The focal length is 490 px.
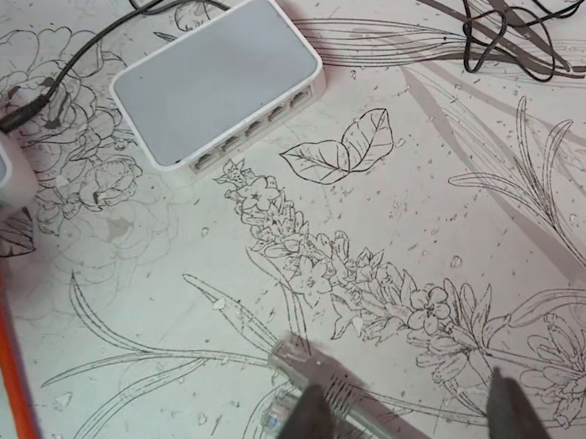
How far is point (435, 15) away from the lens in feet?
0.969

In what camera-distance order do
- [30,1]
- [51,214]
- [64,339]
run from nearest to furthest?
[64,339] → [51,214] → [30,1]

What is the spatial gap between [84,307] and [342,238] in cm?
12.8

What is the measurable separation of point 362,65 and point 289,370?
16.7 centimetres

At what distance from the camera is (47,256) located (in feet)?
0.957

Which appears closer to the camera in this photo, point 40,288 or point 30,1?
point 40,288

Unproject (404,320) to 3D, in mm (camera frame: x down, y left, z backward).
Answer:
(46, -57, -248)

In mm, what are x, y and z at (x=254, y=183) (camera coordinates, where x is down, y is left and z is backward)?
(-21, 19, -283)

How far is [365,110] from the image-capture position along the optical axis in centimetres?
28.5

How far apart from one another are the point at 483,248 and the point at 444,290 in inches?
1.17

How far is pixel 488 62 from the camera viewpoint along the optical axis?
0.916 ft

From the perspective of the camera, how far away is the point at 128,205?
292mm

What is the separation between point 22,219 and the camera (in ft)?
0.986

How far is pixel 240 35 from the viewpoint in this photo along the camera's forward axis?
0.287 meters

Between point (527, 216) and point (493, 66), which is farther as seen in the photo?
point (493, 66)

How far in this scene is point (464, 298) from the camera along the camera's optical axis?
24.5 cm

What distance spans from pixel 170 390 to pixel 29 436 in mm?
60

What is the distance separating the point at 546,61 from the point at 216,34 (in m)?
0.203

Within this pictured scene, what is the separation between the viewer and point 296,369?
0.235 metres

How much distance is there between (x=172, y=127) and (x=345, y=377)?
0.149 m

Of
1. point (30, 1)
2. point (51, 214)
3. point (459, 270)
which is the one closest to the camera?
point (459, 270)

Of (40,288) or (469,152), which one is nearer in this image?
(469,152)

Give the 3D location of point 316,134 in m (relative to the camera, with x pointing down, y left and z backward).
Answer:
(-0.047, -0.015, -0.285)
